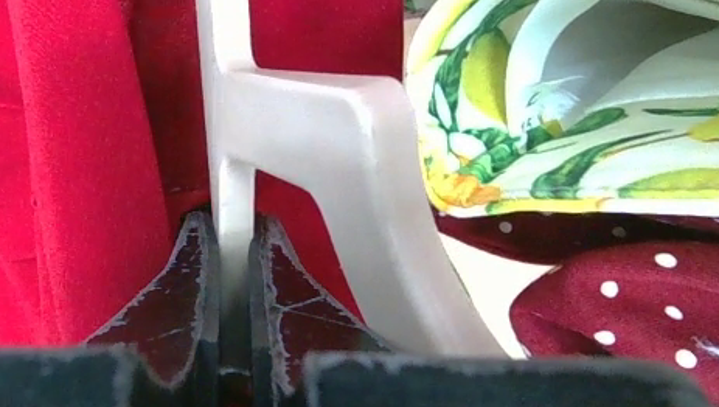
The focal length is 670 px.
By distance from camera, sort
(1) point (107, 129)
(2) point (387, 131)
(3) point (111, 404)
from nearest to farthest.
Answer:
1. (3) point (111, 404)
2. (2) point (387, 131)
3. (1) point (107, 129)

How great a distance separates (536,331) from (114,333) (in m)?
0.099

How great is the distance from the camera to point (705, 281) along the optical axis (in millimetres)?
145

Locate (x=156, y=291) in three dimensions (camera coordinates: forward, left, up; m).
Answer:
(0.096, 0.030, -0.013)

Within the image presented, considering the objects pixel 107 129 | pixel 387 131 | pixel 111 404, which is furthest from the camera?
pixel 107 129

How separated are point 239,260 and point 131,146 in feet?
0.148

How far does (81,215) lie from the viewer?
0.445 ft

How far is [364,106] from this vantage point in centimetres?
8.6

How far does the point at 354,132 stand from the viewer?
0.286 feet

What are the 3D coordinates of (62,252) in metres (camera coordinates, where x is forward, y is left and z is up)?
(0.134, 0.062, -0.011)

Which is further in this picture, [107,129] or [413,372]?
[107,129]

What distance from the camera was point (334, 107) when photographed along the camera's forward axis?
3.54 inches

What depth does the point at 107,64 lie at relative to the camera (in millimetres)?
137

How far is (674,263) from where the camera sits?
14.7 cm

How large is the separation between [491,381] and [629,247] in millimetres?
127

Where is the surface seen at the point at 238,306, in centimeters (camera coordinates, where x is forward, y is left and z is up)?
(9.2, 1.7, -1.4)

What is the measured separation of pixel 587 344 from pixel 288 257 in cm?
7.1

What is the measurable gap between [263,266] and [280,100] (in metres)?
0.027

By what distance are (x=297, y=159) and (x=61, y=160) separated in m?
0.063

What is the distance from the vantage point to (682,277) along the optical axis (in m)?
0.146

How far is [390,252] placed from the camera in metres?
0.086

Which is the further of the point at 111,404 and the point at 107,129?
the point at 107,129
